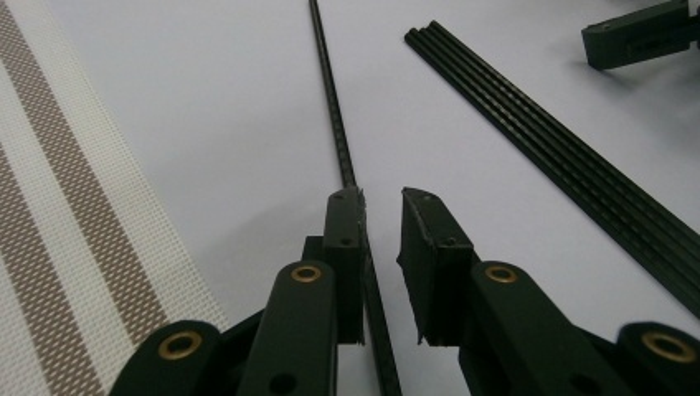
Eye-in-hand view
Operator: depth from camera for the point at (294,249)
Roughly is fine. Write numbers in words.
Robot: thirteen centimetres
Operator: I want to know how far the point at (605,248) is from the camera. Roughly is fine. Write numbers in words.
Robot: fourteen centimetres
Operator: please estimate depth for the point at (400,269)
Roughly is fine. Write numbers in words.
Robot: thirteen centimetres
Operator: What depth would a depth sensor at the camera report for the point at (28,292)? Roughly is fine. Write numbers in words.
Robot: eleven centimetres
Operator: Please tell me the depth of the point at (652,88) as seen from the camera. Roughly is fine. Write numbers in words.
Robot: nineteen centimetres
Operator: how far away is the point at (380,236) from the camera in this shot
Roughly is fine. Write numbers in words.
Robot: thirteen centimetres
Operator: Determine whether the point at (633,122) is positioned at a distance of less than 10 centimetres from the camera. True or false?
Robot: false
